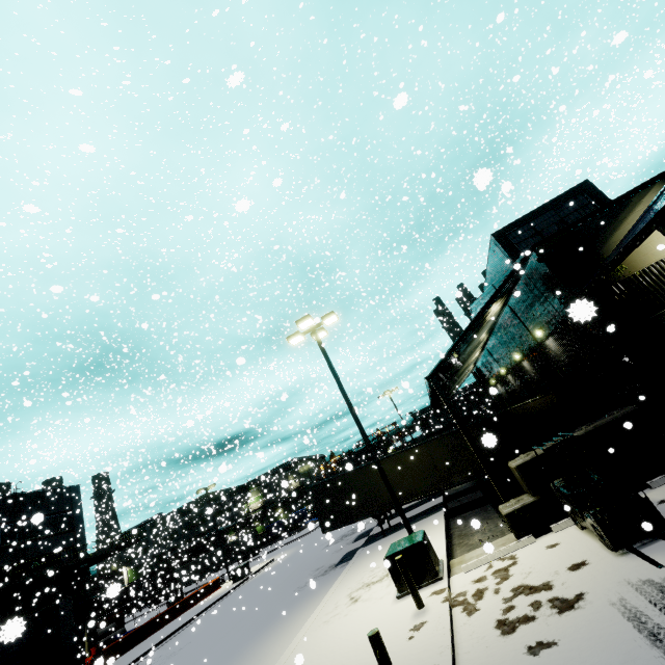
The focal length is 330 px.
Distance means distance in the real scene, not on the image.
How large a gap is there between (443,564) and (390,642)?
3.63 metres

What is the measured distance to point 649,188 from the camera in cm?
1227

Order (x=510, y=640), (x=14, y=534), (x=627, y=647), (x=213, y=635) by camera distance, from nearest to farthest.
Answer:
(x=627, y=647) < (x=510, y=640) < (x=213, y=635) < (x=14, y=534)

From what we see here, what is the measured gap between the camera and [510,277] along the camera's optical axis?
12.7 m

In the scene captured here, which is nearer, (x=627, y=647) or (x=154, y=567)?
(x=627, y=647)

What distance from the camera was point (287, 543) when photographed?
48.5m

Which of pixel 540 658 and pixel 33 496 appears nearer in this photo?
pixel 540 658

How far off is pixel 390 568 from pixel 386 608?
94 cm

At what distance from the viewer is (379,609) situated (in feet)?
31.4

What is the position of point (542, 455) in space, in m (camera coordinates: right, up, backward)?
(6.36, -3.72, -10.05)

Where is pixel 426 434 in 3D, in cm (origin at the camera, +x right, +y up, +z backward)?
(2186, -2380, -7731)

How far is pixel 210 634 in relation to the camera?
18.1m

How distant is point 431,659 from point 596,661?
285cm

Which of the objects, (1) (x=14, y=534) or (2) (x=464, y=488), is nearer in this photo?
(2) (x=464, y=488)

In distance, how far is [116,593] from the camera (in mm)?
3719

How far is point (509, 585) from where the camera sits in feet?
25.3

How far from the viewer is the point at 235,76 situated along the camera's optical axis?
100 inches

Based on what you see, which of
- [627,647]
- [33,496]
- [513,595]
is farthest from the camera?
[33,496]

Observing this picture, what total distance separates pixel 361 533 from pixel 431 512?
31.1 feet

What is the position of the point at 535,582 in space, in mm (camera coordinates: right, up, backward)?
(4472, -5502, -7320)

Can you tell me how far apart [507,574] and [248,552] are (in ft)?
186

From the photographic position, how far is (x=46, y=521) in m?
30.8

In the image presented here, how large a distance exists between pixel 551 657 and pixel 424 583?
5039 mm
